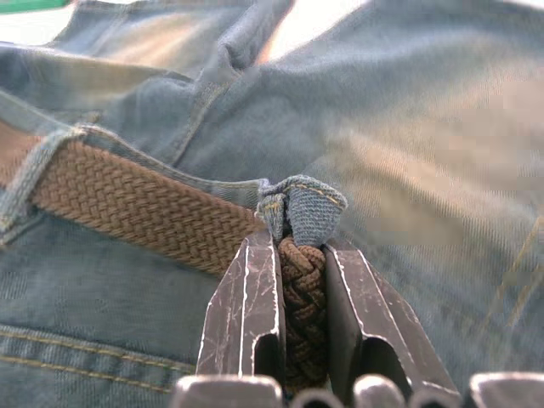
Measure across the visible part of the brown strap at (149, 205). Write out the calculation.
Real size ≈ 2.5 cm
Opposite edges: (135, 243), (162, 175)
Size in pixels = sqrt((162 - 135)^2 + (243 - 175)^2) = 73 px
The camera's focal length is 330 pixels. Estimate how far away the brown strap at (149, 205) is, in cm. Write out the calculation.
Distance from the camera = focal length * real size / size in pixels = 330 * 2.5 / 73 = 11.3 cm
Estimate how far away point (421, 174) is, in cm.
16.6
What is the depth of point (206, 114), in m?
0.21
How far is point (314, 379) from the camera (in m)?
0.07
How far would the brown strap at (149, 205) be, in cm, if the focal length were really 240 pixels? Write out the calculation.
Distance from the camera = focal length * real size / size in pixels = 240 * 2.5 / 73 = 8.2 cm
